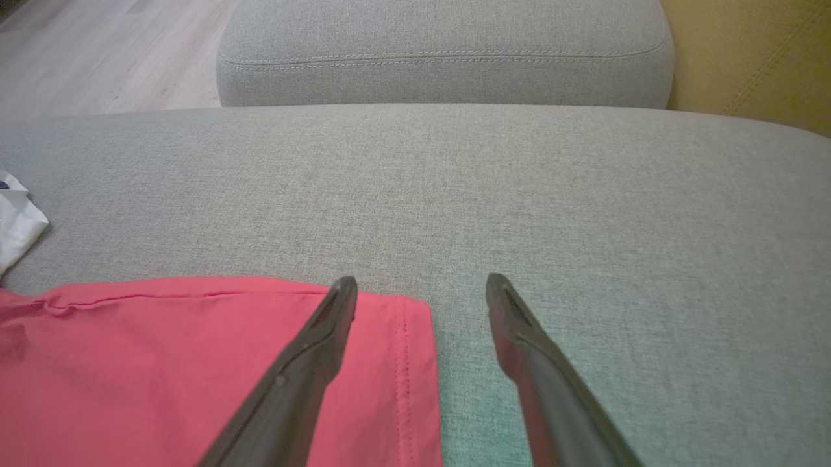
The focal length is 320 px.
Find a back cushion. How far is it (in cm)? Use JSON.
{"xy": [442, 51], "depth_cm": 33.0}
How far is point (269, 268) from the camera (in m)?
0.173
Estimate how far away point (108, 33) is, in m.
1.122
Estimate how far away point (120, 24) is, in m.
1.144
